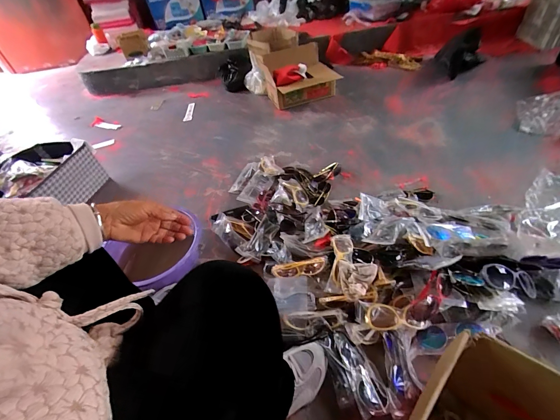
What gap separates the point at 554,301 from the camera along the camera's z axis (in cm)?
68.1

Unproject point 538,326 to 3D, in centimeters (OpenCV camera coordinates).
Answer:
(59.4, 26.7, 64.0)

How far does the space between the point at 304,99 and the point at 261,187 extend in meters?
0.877

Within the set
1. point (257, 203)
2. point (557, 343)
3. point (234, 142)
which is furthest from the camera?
point (234, 142)

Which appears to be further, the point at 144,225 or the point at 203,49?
the point at 203,49

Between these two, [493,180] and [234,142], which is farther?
[234,142]

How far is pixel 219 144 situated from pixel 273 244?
29.85 inches

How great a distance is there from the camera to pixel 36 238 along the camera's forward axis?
0.345m

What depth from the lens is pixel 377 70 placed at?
2.284m

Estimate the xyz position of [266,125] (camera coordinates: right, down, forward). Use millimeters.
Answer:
(-71, -450, 1479)

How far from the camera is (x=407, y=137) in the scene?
131.4cm

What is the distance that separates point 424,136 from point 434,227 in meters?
0.725

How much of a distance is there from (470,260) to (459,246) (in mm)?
91

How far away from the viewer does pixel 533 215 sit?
2.696 ft

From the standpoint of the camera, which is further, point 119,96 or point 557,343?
point 119,96

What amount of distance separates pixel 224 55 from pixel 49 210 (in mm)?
1880

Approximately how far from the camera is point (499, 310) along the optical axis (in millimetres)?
613

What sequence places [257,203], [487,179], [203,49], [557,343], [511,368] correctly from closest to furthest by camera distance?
[511,368] → [557,343] → [257,203] → [487,179] → [203,49]

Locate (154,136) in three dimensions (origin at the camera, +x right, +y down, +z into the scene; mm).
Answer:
(-691, -407, 1540)

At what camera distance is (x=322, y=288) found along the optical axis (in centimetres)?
71.3

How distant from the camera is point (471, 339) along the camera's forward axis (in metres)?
0.405

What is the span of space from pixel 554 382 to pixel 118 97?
2.481 metres

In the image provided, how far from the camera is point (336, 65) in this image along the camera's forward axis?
7.645ft
